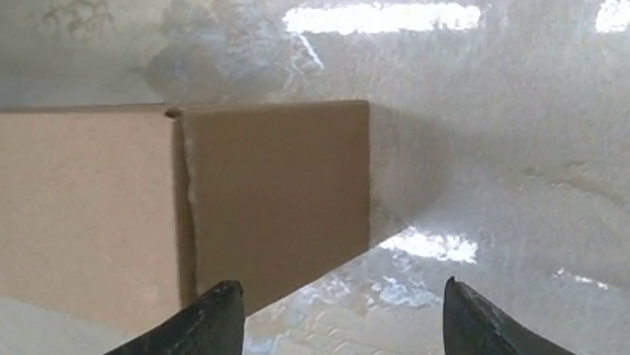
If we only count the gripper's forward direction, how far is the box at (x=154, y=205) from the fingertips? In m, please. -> 0.016 m
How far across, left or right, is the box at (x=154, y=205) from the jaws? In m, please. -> left 0.047 m
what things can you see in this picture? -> a cardboard box, black gripper fingers, a floor
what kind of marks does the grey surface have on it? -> blotchy stains and shiny bright reflections
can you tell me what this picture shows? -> a plain brown cardboard box sits on a shiny, stained grey surface, with two black gripper fingertips poking in at the bottom.
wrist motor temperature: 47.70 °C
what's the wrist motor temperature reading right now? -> the wrist motor is at 47.70 °c.
